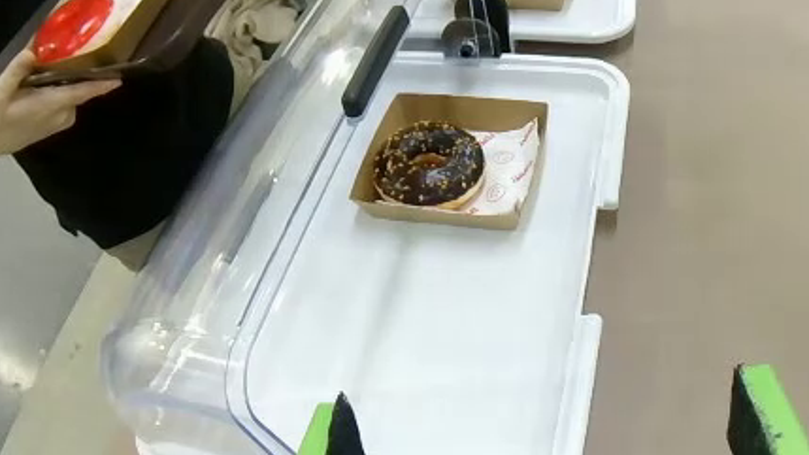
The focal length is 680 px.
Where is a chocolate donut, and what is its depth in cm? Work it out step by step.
Pixel: (427, 165)
Opposite edges: (374, 161), (483, 166)
Size in pixels = √((483 - 374)² + (166 - 161)²) = 109 px
Physical size ≈ 9.2 cm
Distance from the camera = focal length · physical size / size in pixels = 680 · 9.2 / 109 = 57.4 cm
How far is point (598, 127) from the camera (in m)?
0.60
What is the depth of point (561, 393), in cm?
42.9
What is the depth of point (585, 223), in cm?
52.4
